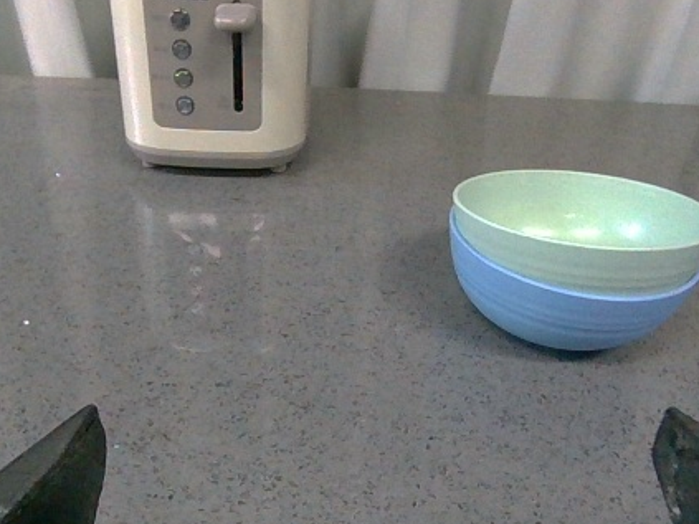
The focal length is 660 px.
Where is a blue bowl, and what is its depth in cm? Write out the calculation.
Pixel: (552, 316)
Opposite edges: (455, 269), (670, 316)
Size in the image = sqrt((670 - 455)^2 + (316 - 269)^2) = 220 px
Real size: about 10.8 cm
Depth = focal length * real size / size in the image = 660 * 10.8 / 220 = 32.4 cm
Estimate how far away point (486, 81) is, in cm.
78.8
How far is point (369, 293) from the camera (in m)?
0.404
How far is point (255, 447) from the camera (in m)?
0.295
